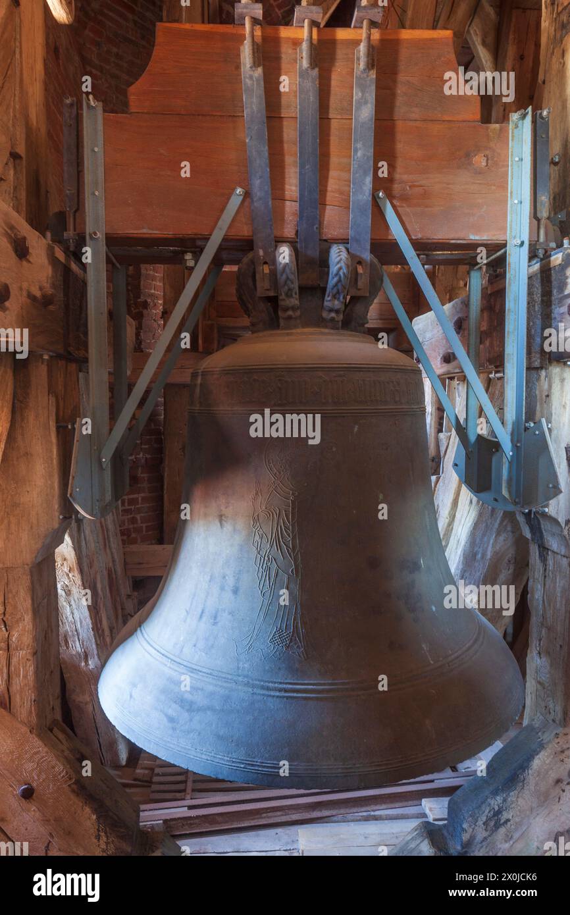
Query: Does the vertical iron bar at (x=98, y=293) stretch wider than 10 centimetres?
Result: No.
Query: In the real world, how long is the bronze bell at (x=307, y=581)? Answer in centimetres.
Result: My estimate is 159.3 centimetres.
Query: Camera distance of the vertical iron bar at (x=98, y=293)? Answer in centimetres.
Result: 278.3 centimetres, roughly.
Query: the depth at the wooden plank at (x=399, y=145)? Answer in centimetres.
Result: Roughly 277.4 centimetres.
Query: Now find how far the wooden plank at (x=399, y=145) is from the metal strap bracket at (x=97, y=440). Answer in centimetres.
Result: Close to 149.1 centimetres.
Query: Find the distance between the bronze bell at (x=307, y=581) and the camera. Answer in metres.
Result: It's 2.369 metres away.
